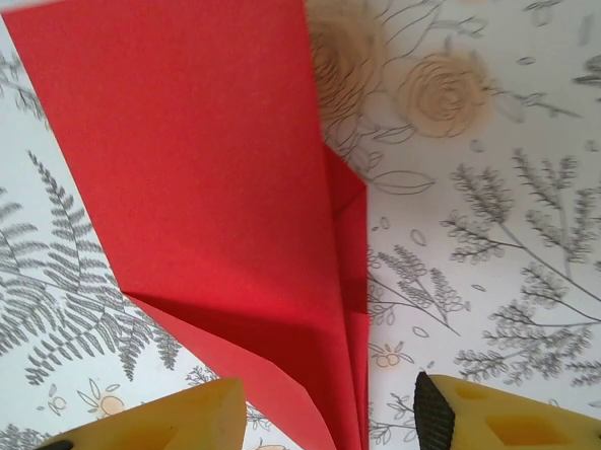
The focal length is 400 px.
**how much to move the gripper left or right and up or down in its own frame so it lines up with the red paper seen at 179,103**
It's 0.048 metres left and 0.059 metres up.

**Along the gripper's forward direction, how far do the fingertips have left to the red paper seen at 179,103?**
0.063 metres along the approach axis.

